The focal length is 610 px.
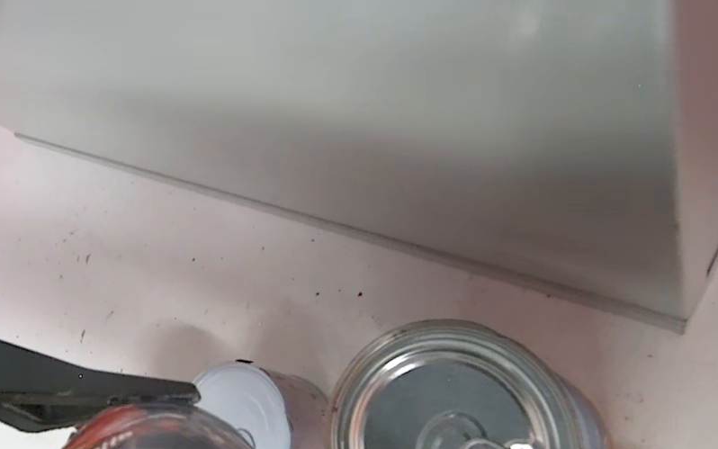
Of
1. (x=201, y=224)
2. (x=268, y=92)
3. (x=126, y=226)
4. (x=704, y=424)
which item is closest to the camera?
(x=268, y=92)

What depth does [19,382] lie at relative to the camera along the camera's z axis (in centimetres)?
14.9

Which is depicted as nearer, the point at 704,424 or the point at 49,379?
the point at 49,379

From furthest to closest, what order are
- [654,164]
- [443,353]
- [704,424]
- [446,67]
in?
[704,424] → [443,353] → [654,164] → [446,67]

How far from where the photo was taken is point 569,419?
0.23 m

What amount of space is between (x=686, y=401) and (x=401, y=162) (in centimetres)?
18.2

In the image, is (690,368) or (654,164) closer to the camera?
(654,164)

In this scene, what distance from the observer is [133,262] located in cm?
46.4

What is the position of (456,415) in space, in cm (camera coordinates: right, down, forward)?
(3.3, 6.6, 24.2)

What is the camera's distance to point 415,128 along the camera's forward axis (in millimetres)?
182

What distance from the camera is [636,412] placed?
12.71 inches

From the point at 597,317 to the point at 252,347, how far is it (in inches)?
7.30

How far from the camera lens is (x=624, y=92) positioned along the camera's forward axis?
0.435 ft

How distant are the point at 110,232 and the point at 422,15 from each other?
42.0 centimetres

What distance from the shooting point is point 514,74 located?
13.6cm

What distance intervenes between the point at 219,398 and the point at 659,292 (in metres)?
0.20

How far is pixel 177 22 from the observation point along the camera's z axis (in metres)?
0.16

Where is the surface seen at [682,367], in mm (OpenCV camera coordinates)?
(129, 61, 323)

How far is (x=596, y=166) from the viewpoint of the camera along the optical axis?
17.2 cm

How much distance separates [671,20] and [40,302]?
0.51 metres

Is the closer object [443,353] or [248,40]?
[248,40]

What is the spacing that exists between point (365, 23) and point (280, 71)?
4.4 cm

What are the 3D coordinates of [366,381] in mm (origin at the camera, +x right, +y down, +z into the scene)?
(2, 59, 254)
